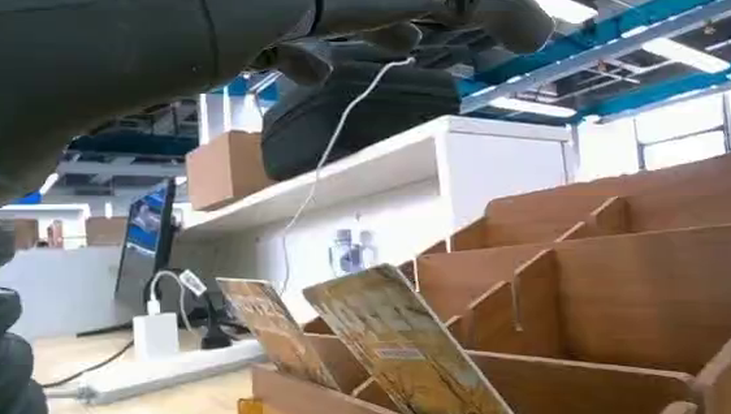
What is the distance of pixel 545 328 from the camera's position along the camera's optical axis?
0.699 feet

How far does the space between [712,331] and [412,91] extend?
1.855ft

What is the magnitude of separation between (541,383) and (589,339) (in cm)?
8.4

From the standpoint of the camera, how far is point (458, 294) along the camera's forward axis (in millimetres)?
275

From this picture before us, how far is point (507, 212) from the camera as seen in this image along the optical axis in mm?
307

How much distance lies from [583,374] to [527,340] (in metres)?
0.088

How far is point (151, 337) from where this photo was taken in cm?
61.9

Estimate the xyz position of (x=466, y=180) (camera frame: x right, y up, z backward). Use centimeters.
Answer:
(10.0, 2.6, -55.8)

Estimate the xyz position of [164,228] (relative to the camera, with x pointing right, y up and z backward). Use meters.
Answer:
(-0.461, -0.052, -1.331)

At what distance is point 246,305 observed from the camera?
0.212 m

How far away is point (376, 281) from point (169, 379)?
1.859ft

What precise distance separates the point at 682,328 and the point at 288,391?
140 millimetres

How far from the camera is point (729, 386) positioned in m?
0.100

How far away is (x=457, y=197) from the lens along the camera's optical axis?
1.803 feet

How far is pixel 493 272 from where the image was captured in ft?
0.831

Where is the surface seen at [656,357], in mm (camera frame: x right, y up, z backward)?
(98, -51, -183)

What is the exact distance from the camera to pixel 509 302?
206mm
